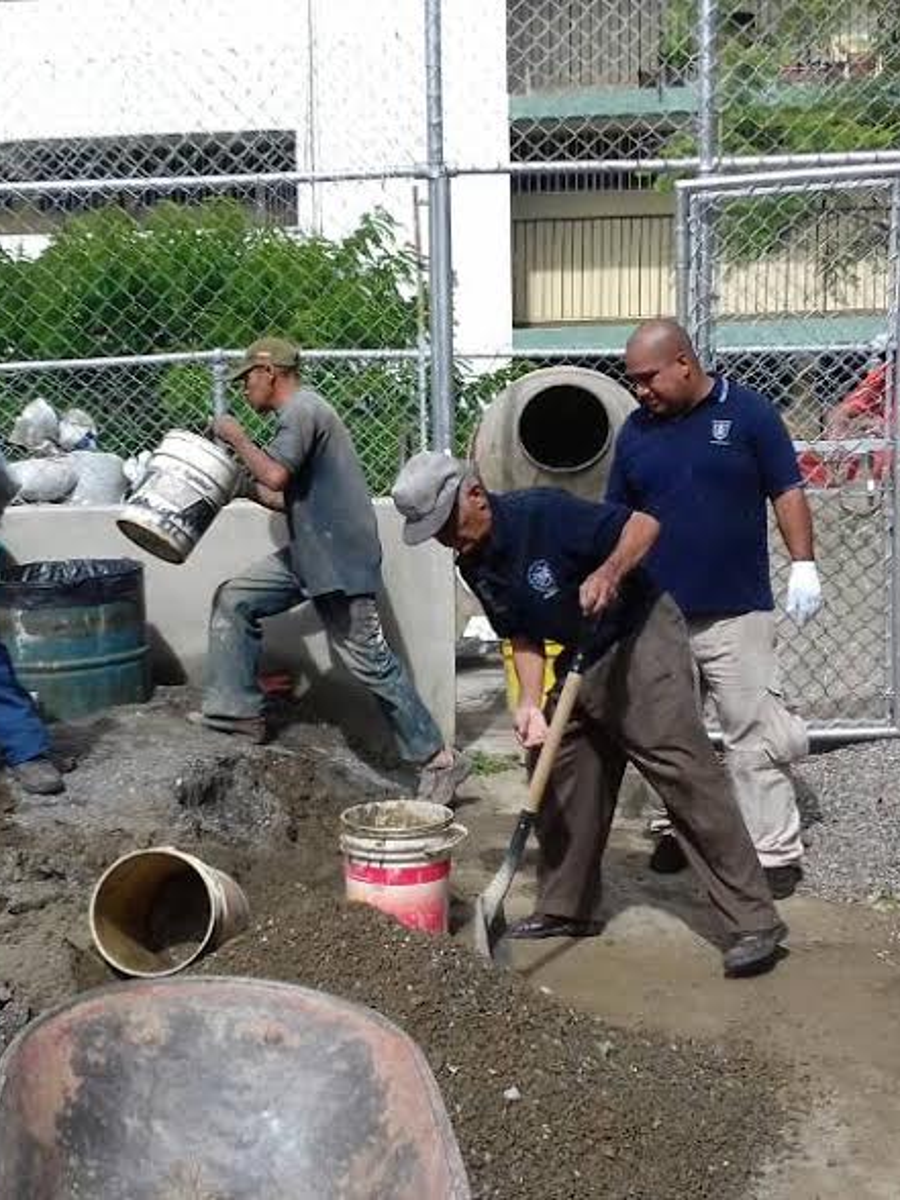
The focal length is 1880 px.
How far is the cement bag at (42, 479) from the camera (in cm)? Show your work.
Edges: (11, 474), (77, 474)
Real size ≈ 31.6 cm
Size in the image = 77 - 11 = 66 px
Distance from the camera = focal length * real size / size in the image = 1880 * 31.6 / 66 = 900.1 cm
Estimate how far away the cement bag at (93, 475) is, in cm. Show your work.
Edges: (67, 503), (124, 459)
Real size ≈ 34.6 cm
Size in the image = sqrt((124 - 67)^2 + (503 - 459)^2) = 72 px
Distance from the camera = focal length * real size / size in the image = 1880 * 34.6 / 72 = 903.4 cm
